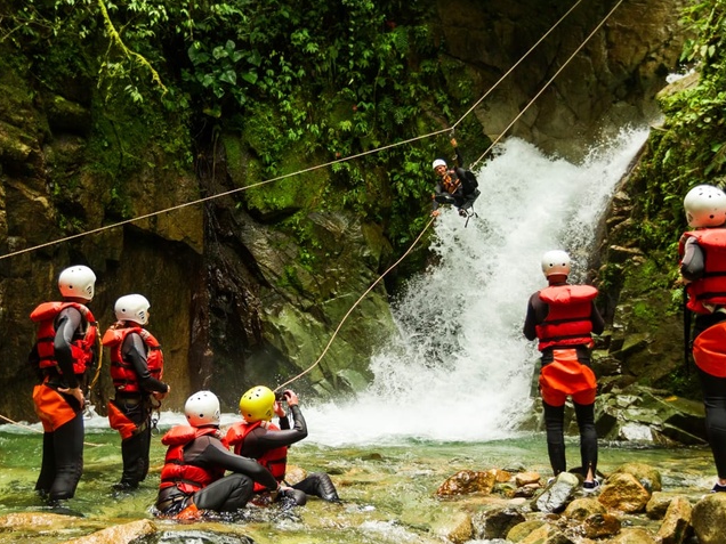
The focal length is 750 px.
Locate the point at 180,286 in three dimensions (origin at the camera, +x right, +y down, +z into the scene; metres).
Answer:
(-3.06, 0.25, 12.48)

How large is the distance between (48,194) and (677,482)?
850 cm

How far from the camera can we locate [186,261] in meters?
12.5

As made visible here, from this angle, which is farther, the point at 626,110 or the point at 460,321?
the point at 626,110

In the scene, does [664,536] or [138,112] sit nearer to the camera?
[664,536]

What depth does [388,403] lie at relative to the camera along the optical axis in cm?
1230

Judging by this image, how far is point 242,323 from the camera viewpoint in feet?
41.7

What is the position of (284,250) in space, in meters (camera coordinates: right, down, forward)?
(-1.37, -0.38, 13.11)

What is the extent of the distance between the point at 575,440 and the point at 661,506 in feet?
13.4

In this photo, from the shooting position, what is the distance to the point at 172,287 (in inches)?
486

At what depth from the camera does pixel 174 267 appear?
12.3 m

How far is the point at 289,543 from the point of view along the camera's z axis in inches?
175

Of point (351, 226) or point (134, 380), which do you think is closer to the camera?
point (134, 380)

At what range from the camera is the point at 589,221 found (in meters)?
13.8

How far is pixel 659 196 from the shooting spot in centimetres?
1082

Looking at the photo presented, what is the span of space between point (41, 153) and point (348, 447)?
588 cm

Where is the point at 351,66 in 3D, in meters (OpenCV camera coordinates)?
(-0.24, -3.99, 14.61)

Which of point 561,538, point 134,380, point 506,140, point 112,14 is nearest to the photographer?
point 561,538

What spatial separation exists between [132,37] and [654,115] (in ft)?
37.7

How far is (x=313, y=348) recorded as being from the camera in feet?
41.3

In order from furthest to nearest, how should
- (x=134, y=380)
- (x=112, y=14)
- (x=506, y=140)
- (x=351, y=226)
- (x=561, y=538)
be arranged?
1. (x=506, y=140)
2. (x=351, y=226)
3. (x=112, y=14)
4. (x=134, y=380)
5. (x=561, y=538)

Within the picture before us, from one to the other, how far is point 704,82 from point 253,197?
7.14 m

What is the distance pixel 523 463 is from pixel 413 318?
6.48 m
